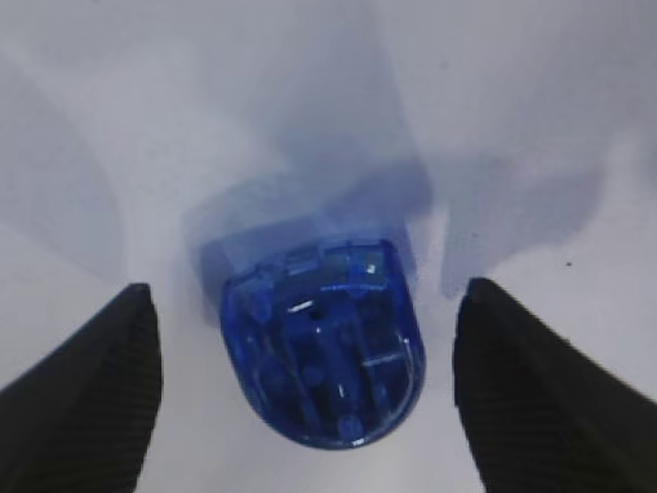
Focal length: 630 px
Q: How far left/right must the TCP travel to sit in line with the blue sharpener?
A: 0.3 cm right
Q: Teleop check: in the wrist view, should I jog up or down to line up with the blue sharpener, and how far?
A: 0.7 cm down
